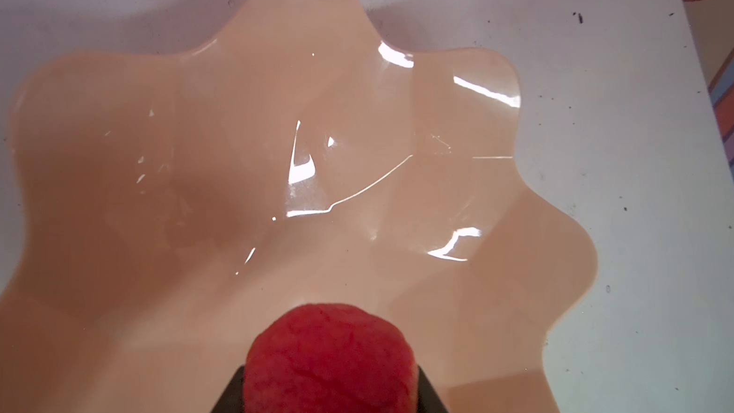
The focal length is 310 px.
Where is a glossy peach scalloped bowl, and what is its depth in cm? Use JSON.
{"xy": [251, 175], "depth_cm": 15.7}
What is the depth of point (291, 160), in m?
0.165
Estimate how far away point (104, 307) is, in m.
0.121
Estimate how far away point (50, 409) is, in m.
0.103
